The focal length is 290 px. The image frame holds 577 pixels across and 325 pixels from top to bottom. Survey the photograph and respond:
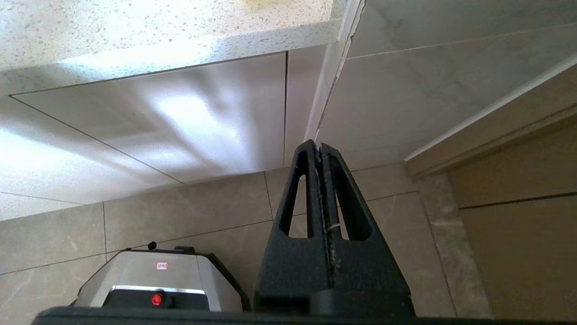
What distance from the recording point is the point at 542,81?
58.6cm

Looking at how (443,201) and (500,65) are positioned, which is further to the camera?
(443,201)

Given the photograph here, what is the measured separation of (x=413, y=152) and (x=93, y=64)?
1.20 metres

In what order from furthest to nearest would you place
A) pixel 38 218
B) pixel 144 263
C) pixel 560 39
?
pixel 38 218 → pixel 144 263 → pixel 560 39

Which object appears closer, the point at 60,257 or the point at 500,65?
the point at 500,65

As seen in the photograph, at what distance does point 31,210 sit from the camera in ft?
3.81

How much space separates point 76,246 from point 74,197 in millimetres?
302

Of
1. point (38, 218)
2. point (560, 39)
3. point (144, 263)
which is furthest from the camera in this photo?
point (38, 218)

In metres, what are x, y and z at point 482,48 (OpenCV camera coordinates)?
(0.277, -0.171, 0.415)

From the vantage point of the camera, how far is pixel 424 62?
426 mm

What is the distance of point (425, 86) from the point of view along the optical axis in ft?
1.71

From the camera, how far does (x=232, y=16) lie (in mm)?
292

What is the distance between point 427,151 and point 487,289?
707 mm

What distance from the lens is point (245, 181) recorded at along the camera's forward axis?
133.4cm

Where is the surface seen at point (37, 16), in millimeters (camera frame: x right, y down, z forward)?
(-254, -151, 284)

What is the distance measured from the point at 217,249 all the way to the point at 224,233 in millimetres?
73

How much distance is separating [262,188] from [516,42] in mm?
1067

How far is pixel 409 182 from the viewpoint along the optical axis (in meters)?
1.41

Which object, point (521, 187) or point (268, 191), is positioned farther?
point (268, 191)

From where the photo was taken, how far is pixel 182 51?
0.30 meters

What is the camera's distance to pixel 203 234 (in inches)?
50.13

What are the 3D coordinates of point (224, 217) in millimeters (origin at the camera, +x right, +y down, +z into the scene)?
(-296, 229, 1293)

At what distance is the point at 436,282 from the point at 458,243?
0.704 feet
